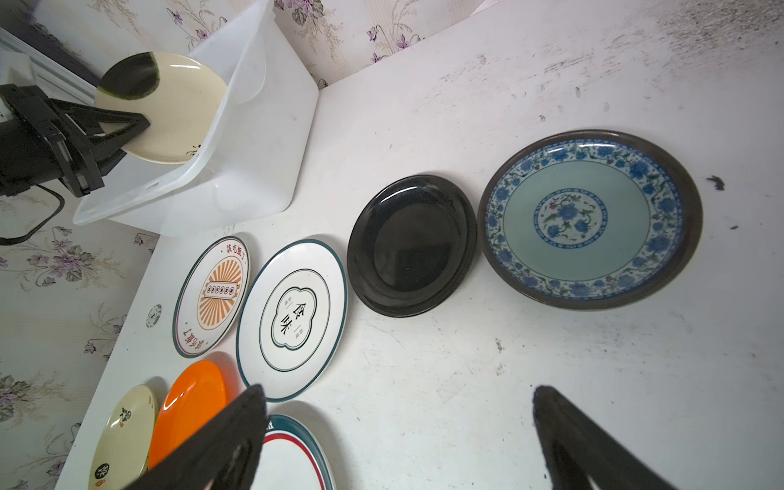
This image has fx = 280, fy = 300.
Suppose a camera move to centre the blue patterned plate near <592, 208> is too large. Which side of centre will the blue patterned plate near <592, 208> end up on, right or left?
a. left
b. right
a
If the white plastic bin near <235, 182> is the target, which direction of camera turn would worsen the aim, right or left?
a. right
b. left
a
